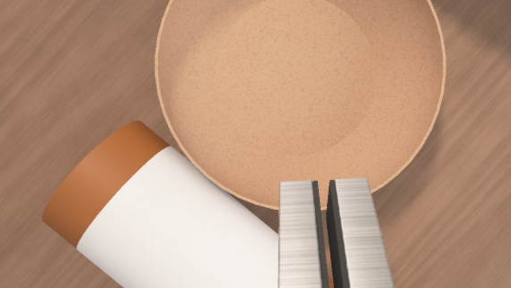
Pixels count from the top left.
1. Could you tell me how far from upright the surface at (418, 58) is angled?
31 degrees
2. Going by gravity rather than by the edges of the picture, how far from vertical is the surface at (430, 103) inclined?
11 degrees
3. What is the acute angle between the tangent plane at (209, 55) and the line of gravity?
52 degrees
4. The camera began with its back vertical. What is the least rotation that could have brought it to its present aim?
88 degrees
